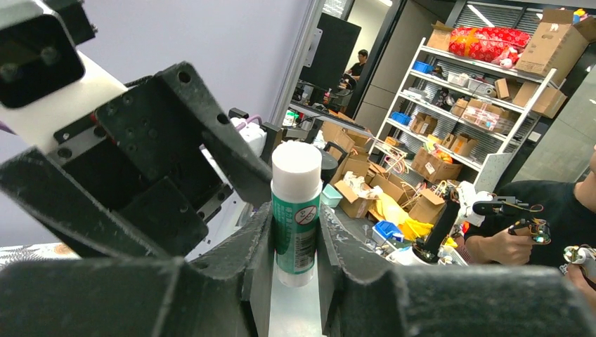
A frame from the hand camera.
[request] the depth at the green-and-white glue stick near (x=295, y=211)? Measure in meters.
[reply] Approximately 0.114 meters
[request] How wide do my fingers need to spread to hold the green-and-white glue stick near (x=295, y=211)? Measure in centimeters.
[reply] Approximately 1.8 centimeters
